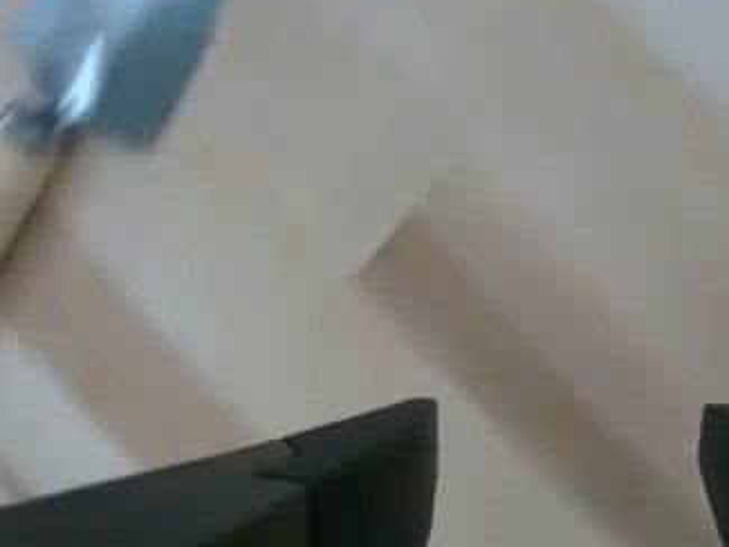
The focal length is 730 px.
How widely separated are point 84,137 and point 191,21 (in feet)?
0.150

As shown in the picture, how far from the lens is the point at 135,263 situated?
0.213 metres

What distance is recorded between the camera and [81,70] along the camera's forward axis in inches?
8.13

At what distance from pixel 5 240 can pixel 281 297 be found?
85 mm

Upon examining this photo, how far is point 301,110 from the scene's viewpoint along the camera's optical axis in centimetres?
18.5

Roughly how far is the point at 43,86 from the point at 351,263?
0.098 meters

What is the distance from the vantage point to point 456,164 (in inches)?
6.69

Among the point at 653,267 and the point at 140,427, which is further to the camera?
the point at 140,427

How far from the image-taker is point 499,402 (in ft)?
0.571

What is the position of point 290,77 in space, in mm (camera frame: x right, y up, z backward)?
(-17, 47, -184)

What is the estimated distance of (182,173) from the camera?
20.2 centimetres

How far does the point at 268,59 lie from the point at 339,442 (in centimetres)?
13.0

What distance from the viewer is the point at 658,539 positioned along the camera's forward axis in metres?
0.162

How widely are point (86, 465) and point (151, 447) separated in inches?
1.01

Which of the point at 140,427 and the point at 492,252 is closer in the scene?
the point at 492,252

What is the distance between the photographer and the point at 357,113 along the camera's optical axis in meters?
0.178

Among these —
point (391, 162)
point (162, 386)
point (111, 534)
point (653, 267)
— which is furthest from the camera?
point (162, 386)

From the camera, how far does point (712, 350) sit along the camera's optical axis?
151mm

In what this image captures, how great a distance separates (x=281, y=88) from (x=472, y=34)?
5.0 centimetres

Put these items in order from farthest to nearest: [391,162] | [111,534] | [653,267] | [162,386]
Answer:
[162,386] > [391,162] > [653,267] > [111,534]

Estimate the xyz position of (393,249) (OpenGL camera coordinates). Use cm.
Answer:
(0.8, 0.6, -18.0)

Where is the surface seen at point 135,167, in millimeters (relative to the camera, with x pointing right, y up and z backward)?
(-59, 28, -208)

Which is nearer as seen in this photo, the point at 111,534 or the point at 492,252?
the point at 111,534
